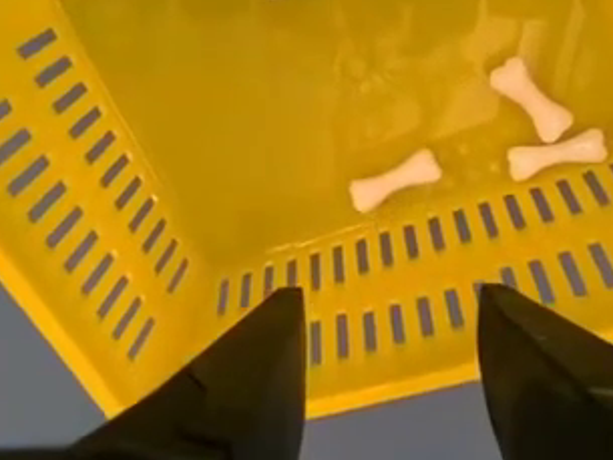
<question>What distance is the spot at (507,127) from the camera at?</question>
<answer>Approximately 16.7 centimeters.</answer>
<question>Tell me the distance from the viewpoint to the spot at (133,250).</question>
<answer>That's 17.1 centimeters.</answer>
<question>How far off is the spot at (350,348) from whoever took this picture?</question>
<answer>I'd say 15.8 centimeters.</answer>
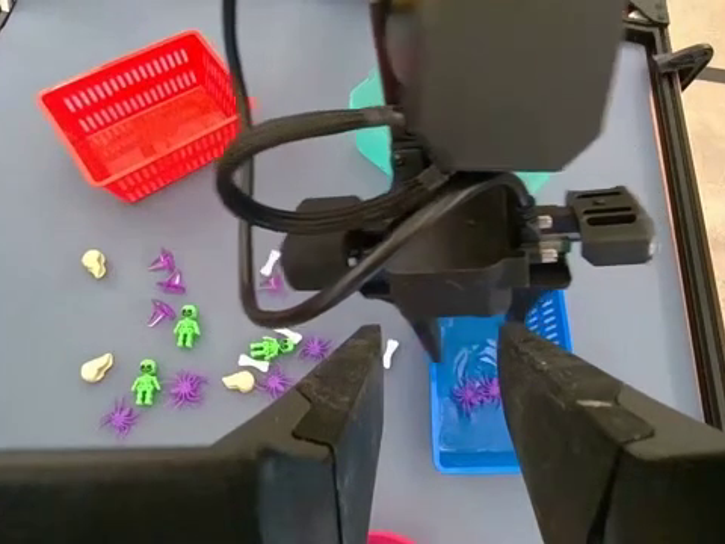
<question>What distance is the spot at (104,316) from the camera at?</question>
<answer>Approximately 42.0 centimeters.</answer>
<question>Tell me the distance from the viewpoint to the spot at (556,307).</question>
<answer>That's 39.5 centimeters.</answer>
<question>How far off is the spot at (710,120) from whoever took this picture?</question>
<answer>I'd say 165.2 centimeters.</answer>
